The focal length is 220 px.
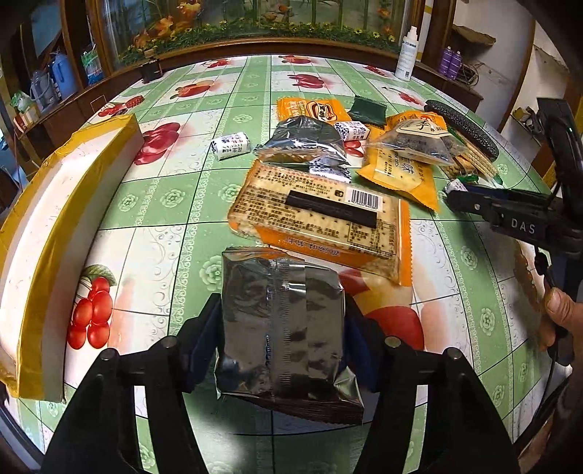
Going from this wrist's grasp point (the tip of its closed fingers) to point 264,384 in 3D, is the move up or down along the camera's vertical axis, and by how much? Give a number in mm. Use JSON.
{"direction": "down", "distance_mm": 25}

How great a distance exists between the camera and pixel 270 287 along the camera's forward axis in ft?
0.334

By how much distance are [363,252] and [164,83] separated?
1.750 feet

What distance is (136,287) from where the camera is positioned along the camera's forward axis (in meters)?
0.127

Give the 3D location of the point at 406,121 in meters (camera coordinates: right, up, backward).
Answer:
(0.115, 0.107, -0.161)

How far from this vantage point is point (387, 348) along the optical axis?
70mm

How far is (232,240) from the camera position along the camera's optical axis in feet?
0.483

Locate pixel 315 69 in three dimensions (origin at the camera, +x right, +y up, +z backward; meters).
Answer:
(0.076, 0.368, -0.383)

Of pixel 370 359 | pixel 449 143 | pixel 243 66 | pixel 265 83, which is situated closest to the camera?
pixel 370 359

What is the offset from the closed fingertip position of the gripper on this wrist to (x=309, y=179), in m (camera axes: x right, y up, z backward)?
(0.020, 0.076, -0.022)

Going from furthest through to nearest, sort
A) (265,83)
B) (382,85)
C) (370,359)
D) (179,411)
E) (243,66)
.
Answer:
(243,66) → (382,85) → (265,83) → (370,359) → (179,411)

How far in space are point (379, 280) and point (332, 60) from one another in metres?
0.596

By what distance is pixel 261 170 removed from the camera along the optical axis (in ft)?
0.515

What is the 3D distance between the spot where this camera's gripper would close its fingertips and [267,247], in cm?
3.3

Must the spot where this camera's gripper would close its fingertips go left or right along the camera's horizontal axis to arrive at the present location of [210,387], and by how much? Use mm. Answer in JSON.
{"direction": "left", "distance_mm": 37}

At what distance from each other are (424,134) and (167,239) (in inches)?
8.42

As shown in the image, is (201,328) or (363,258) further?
(363,258)

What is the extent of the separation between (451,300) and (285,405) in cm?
13.3

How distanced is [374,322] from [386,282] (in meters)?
0.053

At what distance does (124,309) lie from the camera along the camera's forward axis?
0.118 meters

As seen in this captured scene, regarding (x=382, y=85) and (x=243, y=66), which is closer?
(x=382, y=85)

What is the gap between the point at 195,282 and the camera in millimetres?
131

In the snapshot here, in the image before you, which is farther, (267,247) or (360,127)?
(360,127)

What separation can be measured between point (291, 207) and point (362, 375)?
0.333 feet

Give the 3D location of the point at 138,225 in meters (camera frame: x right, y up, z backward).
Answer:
(-0.113, 0.011, -0.154)

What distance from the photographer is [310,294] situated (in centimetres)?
10.0

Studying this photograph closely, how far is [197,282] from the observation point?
0.429ft
